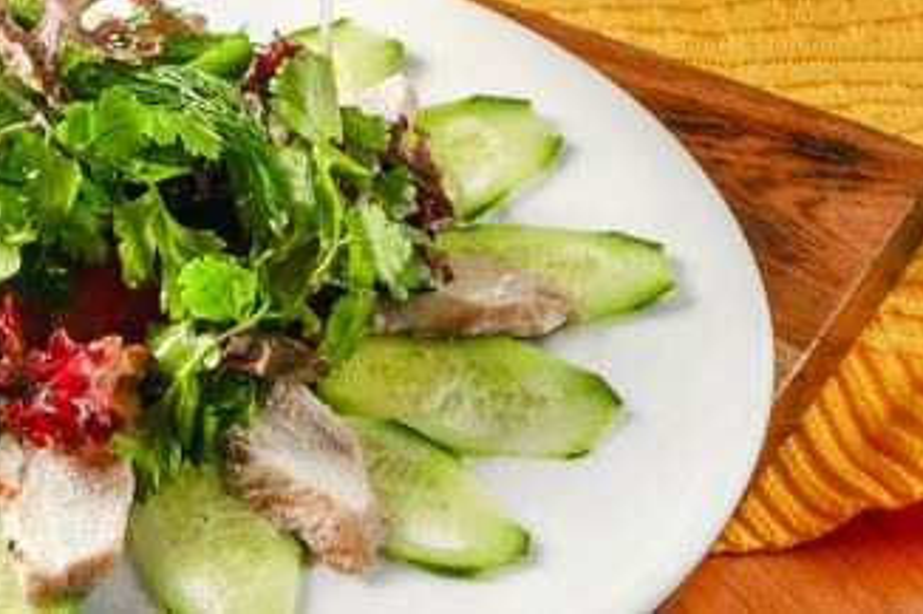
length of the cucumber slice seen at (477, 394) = 0.061 m
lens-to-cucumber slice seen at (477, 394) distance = 0.731 m
